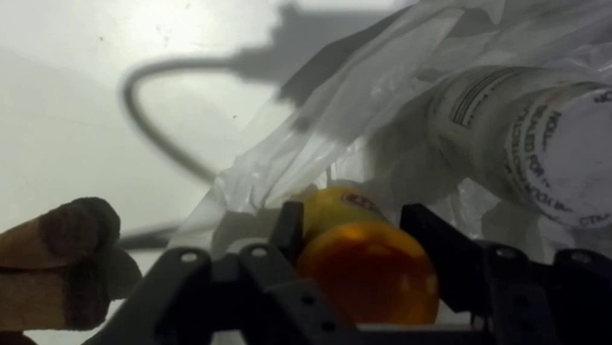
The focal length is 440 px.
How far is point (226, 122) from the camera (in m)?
0.205
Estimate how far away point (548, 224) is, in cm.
19.5
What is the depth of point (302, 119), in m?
0.188
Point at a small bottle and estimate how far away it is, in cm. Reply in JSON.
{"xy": [543, 132], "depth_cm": 11.7}
